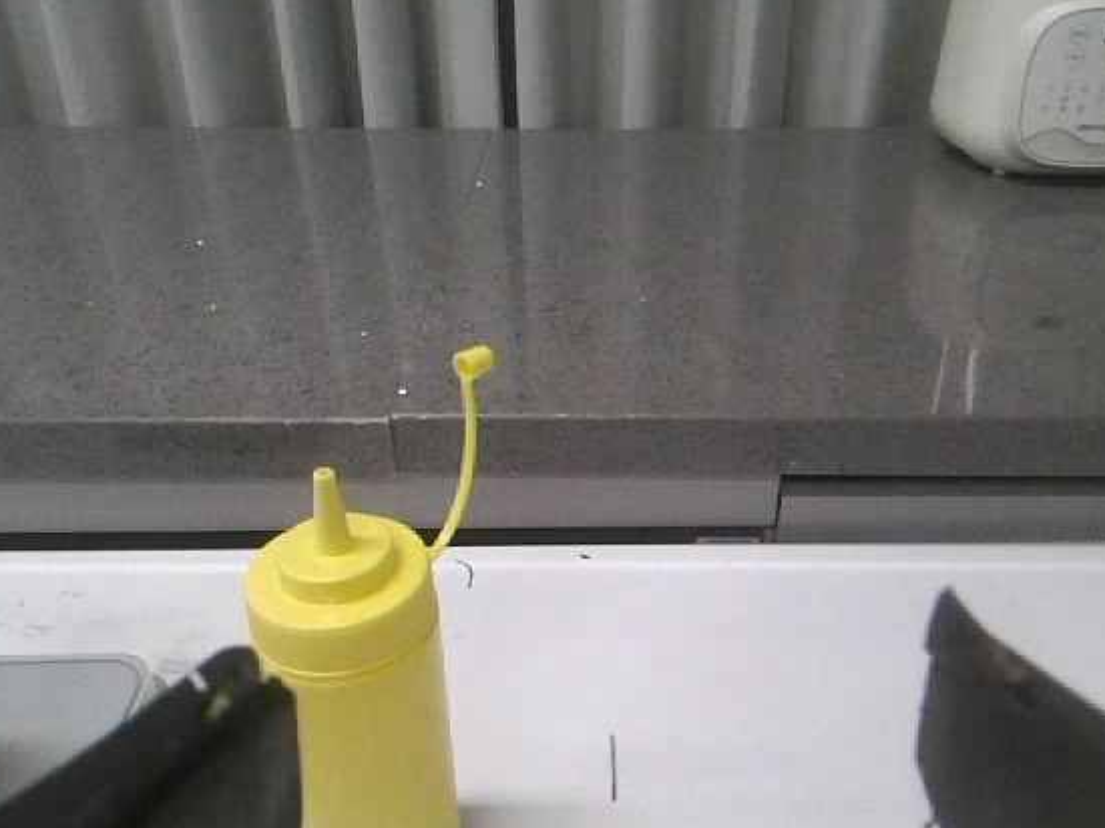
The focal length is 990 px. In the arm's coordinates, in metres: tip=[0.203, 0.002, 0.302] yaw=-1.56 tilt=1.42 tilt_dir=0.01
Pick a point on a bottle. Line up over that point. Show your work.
Bottle: at (342, 607)
Going straight down, the gripper lands: below the image
Error right in the image ≈ -0.085 m
Error up in the image ≈ 0.160 m
Image right, in the arm's axes = (cos(yaw), sin(yaw)) = (cos(-1.56), sin(-1.56)) = (0.011, -1.000)
Image up, in the arm's axes = (-sin(yaw), cos(yaw)) = (1.000, 0.011)
Move = error right · image right + error up · image up = -0.085 · (0.011, -1.000) + 0.160 · (1.000, 0.011) = (0.159, 0.087) m
Goal = tip + move = (0.203, 0.002) + (0.159, 0.087) = (0.362, 0.089) m
Length of the move = √(0.159² + 0.087²) = 0.181 m
Lined up before the move (within 0.02 m)? 0.181 ≥ 0.02, so no
